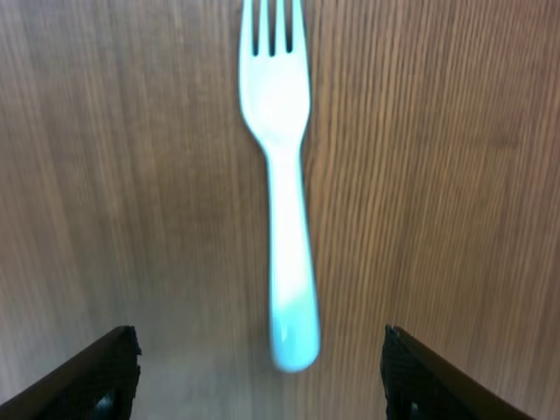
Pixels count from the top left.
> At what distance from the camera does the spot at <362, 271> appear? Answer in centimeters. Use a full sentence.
From the lens, the spot at <362, 271> is about 18.3 centimeters away.
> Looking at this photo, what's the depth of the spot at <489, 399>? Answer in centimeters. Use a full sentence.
The depth of the spot at <489, 399> is 6.2 centimeters.
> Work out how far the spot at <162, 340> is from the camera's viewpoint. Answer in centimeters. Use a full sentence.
Relative to the camera, the spot at <162, 340> sits at a depth of 16.6 centimeters.
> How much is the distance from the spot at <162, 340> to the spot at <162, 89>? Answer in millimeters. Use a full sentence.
The actual distance between the spot at <162, 340> and the spot at <162, 89> is close to 107 millimeters.
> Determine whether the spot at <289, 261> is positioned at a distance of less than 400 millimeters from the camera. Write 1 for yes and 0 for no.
1
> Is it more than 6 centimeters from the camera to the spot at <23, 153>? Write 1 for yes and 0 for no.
1
